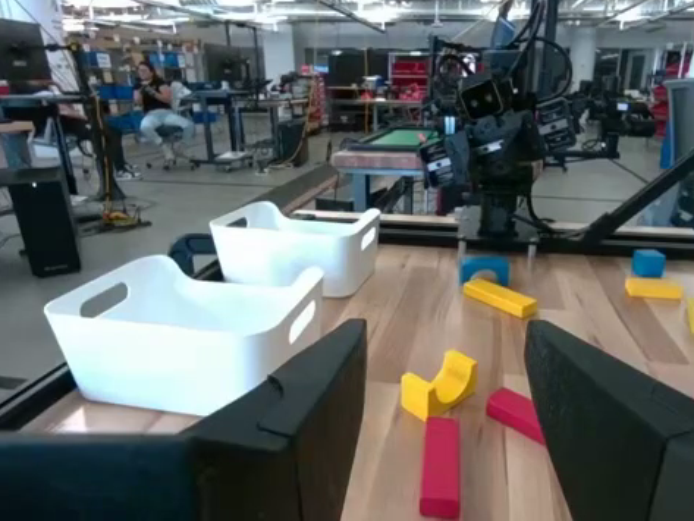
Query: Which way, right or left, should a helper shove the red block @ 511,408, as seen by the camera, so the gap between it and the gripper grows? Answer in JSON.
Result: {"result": "right"}
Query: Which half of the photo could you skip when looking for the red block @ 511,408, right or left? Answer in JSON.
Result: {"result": "left"}
